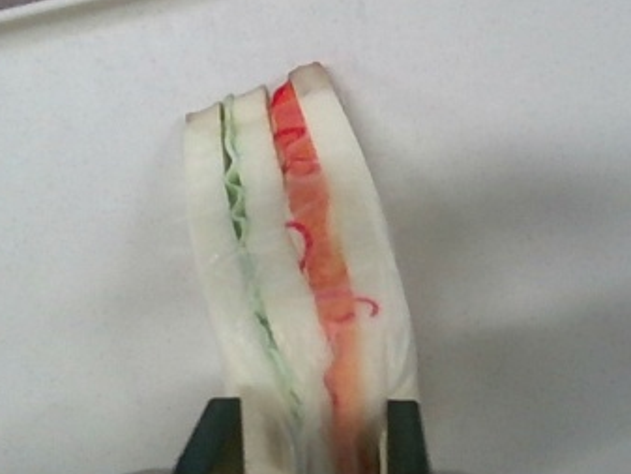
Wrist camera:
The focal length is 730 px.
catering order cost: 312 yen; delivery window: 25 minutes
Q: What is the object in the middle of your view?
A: a wrapped sandwich
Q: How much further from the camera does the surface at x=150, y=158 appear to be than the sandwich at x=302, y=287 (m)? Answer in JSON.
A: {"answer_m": 0.051}
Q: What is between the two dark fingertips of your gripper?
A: the lower end of a sandwich
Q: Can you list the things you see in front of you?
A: I see a sandwich with green and orange-red fillings, a pale surface under it, and two dark gripper fingertips.
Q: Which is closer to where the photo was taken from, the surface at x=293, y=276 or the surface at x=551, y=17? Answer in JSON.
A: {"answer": "surface at x=293, y=276"}
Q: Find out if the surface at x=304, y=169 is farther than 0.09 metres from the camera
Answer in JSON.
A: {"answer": true}
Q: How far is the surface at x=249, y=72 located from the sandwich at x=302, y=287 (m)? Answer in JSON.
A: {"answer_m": 0.081}
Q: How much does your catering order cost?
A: The catering order costs 312 yen.
